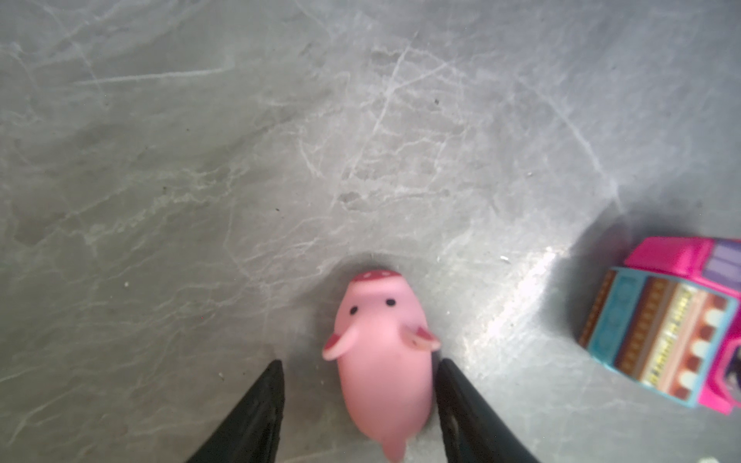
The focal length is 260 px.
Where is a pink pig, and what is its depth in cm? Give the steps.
Location: (382, 343)
Edges: (341, 388), (437, 338)
Apparent span = √((437 - 341)² + (388 - 338)²) = 108 px
Physical span ≈ 3.5 cm
Depth = focal length × physical span / apparent span = 260 × 3.5 / 108 = 8.4 cm
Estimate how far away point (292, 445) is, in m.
0.102
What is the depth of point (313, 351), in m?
0.101
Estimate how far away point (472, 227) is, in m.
0.096
